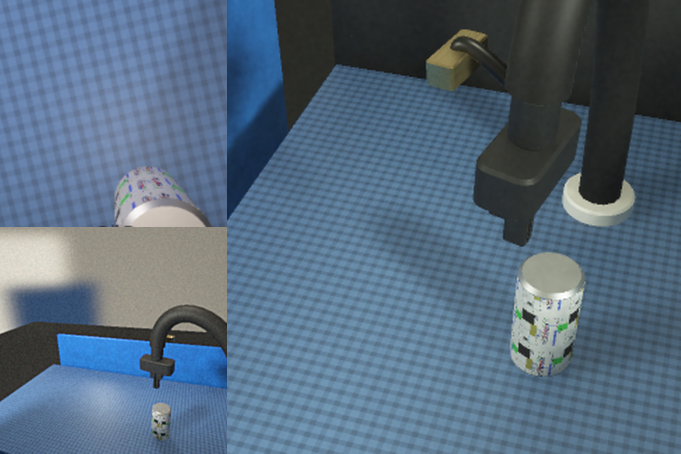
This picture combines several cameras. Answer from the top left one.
**Question:** how far away is the can at (165, 223) from the camera in this shot
Reply in plain English.
**Answer:** 21.5 centimeters or so.

**Question:** whats closer to the camera the point at (156, 69) or the point at (125, 223)
Reply in plain English.
**Answer:** The point at (125, 223) is nearer.

**Question:** So how far is the can at (165, 223) from the point at (212, 163)? Reply in plain English.
**Answer:** roughly 14.0 centimeters

**Question:** How far into the scene is the point at (40, 27), counting from the camera? Reply in plain English.
**Answer:** 33.3 centimeters or so.

**Question:** Depth estimate for the point at (212, 163), please. Reply in plain English.
**Answer:** 33.6 centimeters or so.

**Question:** how far between the point at (156, 69) and the point at (40, 27)
Reply in plain English.
**Answer:** Around 12.1 centimeters.

